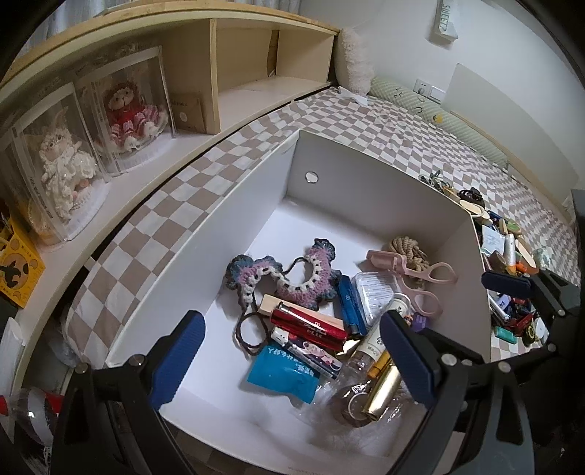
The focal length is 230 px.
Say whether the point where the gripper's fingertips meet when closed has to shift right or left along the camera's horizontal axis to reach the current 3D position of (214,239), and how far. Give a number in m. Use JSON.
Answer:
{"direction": "left", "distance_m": 0.060}

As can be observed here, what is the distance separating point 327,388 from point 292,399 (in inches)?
1.47

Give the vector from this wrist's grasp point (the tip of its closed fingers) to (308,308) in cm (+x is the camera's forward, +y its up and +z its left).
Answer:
(10.3, -2.8, -1.9)

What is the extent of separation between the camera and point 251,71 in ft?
2.227

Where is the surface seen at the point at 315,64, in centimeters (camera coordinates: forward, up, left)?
(71.5, 79.9, -10.9)

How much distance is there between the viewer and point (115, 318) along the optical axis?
0.646 feet

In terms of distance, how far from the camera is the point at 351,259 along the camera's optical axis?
11.63 inches

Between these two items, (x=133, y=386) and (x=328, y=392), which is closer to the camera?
(x=133, y=386)

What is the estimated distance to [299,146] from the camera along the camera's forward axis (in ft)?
0.903

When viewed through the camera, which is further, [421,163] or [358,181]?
[421,163]

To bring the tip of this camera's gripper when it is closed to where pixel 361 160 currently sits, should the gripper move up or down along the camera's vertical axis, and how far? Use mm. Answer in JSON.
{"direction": "up", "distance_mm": 148}

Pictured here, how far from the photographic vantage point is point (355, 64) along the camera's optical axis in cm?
66.1

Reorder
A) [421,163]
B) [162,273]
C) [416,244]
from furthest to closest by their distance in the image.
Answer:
1. [421,163]
2. [416,244]
3. [162,273]

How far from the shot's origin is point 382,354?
7.91 inches

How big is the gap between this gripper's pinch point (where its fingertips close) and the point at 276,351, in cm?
9.3

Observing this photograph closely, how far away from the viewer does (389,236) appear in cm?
31.6

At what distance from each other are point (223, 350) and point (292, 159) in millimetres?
250

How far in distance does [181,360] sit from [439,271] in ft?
1.044

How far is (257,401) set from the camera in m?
0.180

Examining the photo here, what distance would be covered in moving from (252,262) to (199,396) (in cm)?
15.6

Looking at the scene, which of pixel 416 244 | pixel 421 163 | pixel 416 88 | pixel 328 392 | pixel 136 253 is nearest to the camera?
pixel 328 392

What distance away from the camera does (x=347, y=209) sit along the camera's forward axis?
319mm

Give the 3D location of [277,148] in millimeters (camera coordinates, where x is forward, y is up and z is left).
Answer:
(218, 107, 14)

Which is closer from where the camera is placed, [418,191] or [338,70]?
[418,191]

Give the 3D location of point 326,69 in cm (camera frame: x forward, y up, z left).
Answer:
(71.8, 77.0, -15.3)

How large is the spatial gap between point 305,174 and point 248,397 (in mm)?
286

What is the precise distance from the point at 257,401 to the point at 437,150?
89.0 centimetres
